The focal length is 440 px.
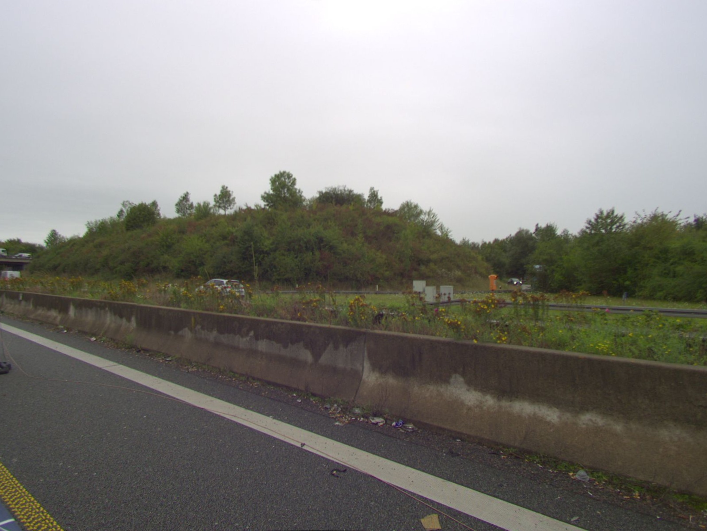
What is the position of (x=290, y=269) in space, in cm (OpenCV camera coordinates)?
(-826, 52, 5639)

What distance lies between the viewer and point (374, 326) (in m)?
5.28

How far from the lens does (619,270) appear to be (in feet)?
128

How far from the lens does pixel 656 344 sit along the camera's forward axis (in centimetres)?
375

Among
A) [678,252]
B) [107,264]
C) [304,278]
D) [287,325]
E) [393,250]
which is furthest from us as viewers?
[107,264]

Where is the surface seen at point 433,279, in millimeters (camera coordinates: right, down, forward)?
(11450, 1996, 64708)

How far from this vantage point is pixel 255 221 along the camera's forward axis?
67.8m

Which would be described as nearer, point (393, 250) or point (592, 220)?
point (592, 220)

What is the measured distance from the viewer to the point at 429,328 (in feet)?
17.0

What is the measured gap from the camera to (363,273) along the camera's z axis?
57566mm

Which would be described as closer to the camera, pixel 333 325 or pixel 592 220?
pixel 333 325

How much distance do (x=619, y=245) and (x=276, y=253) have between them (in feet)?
125

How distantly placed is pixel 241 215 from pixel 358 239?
72.9 ft

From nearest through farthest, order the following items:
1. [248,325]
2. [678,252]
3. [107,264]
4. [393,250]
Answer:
[248,325] < [678,252] < [393,250] < [107,264]

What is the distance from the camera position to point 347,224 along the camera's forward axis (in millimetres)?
69192

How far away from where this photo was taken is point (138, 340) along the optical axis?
318 inches

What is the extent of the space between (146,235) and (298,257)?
33.3m

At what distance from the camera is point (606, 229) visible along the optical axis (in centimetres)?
3828

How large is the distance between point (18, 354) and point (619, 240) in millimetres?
40194

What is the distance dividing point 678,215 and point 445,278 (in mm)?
31374

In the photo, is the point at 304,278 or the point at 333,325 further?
the point at 304,278

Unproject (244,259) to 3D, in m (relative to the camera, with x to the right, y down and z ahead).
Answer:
(-14.73, -0.70, 58.20)

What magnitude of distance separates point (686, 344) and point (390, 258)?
59.4 m
